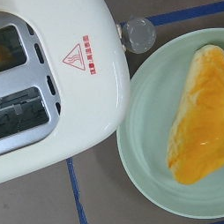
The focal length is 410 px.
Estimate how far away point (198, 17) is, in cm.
41.8
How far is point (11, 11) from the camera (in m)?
0.255
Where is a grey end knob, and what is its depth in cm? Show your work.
Location: (140, 33)
Edges: (133, 18), (145, 52)
Span in pixels = √((145 − 133)² + (52 − 18)²) = 36 px
Physical span ≈ 2.4 cm
Depth = focal length × physical span ÷ span in pixels = 410 × 2.4 ÷ 36 = 27.3 cm
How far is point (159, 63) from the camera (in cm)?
41.2
